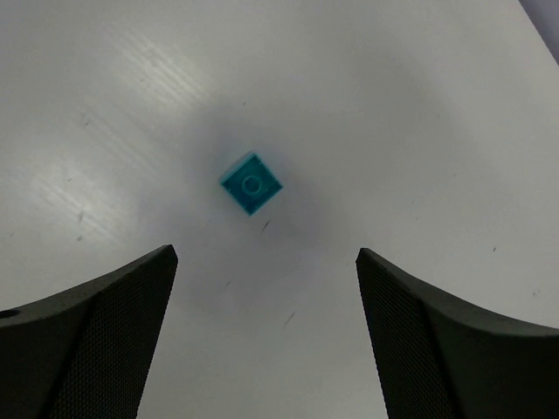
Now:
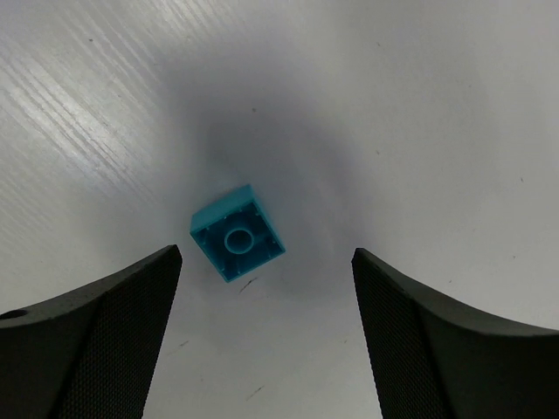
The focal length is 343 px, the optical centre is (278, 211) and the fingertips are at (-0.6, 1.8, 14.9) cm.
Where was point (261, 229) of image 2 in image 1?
[265, 175]
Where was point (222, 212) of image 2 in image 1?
[237, 169]
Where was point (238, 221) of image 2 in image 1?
[248, 171]
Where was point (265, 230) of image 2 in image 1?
[267, 176]
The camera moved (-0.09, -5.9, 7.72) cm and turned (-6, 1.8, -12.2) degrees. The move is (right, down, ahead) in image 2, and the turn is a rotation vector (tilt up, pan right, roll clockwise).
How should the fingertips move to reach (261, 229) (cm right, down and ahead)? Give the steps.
Match in image 1: (265, 175)
Lens distortion: small
Corrected for the turn = (265, 175) rotated by (6, -1.8, 12.2) degrees = (266, 135)
Parallax in y = 135 - 229 = -94 px
Pixels from centre = 135 - 211 = -76 px
Depth = (focal length * move down - pixels from centre * move ahead) / parallax = (343 * (-5.9) - (-76) * 7.72) / (-94) = (-2023.7 - (-586.72)) / (-94) = -1436.98 / (-94) = 15.3 cm
Right of the camera = (x - centre x) * depth / focal length = (261 - 278) * 15.3 / 343 = -0.8 cm
Down from the camera = (y - centre y) * depth / focal length = (229 - 211) * 15.3 / 343 = 0.8 cm
Offset = (right, down, depth) - fingertips = (-0.8, 0.8, 15.3) - (-0.6, 1.8, 14.9) = (-0.2, -1.0, 0.4) cm
Would the fingertips close on that exact spot? maybe
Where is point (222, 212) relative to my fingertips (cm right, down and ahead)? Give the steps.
Match in image 1: (237, 169)
Lens distortion: small
Corrected for the turn = (237, 169) rotated by (6, -1.8, 12.2) degrees = (239, 123)
Parallax in y = 123 - 212 = -89 px
Pixels from centre = 123 - 211 = -88 px
Depth = (focal length * move down - pixels from centre * move ahead) / parallax = (343 * (-5.9) - (-88) * 7.72) / (-89) = (-2023.7 - (-679.36)) / (-89) = -1344.34 / (-89) = 15.1 cm
Right of the camera = (x - centre x) * depth / focal length = (222 - 278) * 15.1 / 343 = -2.5 cm
Down from the camera = (y - centre y) * depth / focal length = (212 - 211) * 15.1 / 343 = 0.0 cm
Offset = (right, down, depth) - fingertips = (-2.5, 0.0, 15.1) - (-0.6, 1.8, 14.9) = (-1.9, -1.8, 0.2) cm
Would the fingertips close on that exact spot? maybe
